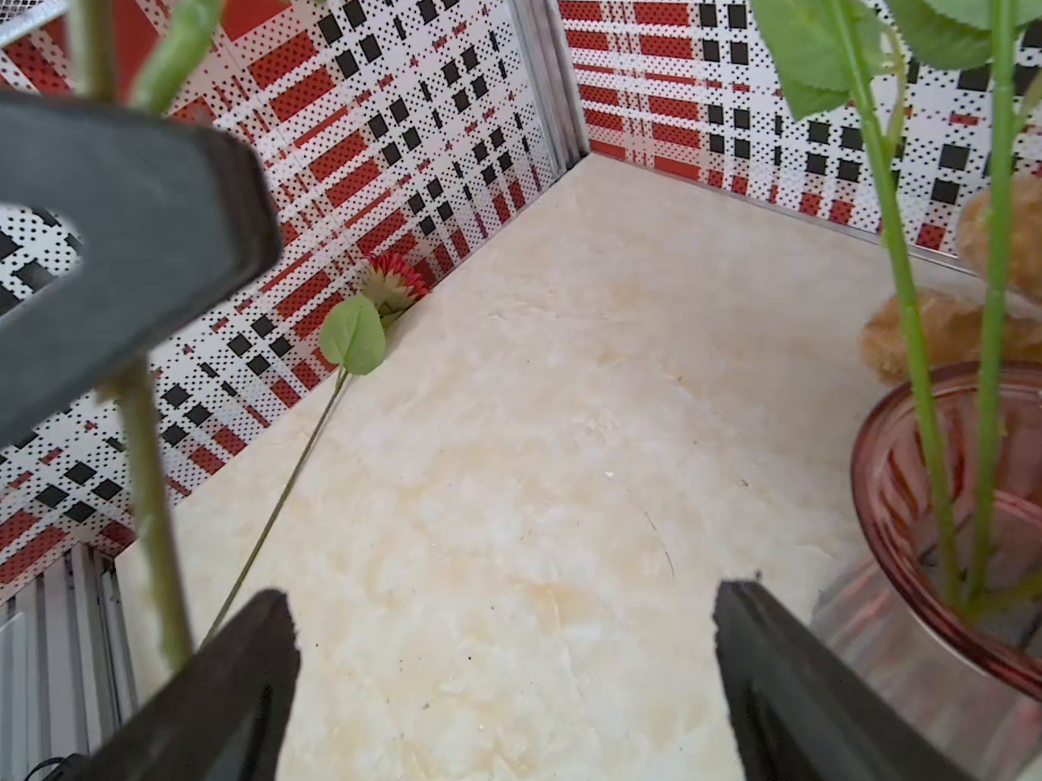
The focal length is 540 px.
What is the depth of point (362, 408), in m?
0.571
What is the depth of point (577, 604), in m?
0.382
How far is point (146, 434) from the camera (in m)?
0.067
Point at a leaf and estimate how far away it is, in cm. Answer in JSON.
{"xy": [353, 343], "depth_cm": 59.4}
